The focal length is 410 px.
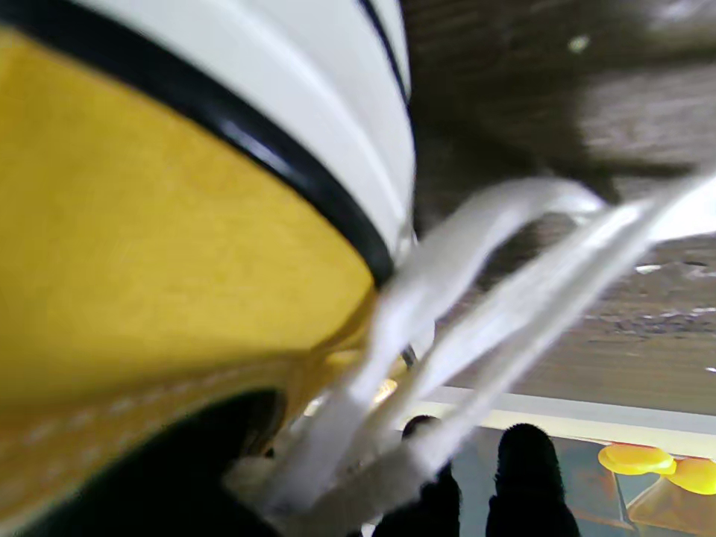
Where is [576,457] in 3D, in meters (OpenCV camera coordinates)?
(0.207, 0.181, 0.400)

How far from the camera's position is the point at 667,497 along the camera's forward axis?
366 millimetres

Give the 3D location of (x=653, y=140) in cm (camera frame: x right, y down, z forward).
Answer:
(5.0, -2.1, 7.5)

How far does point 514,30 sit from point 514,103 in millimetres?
14

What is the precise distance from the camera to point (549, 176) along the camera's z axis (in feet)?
0.292

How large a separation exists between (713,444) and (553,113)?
1.447ft

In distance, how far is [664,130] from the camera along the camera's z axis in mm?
72

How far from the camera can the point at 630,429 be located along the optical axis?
0.391m

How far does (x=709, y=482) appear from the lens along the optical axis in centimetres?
36.3

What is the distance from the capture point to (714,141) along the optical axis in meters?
0.073

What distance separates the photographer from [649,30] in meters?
0.056

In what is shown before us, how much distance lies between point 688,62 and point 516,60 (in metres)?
0.021

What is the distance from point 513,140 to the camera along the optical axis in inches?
3.13

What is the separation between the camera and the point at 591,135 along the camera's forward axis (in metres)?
0.075

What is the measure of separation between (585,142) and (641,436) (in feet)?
1.377

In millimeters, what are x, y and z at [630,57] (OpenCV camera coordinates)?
(37, -28, 60)

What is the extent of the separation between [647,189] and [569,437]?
39.8 centimetres
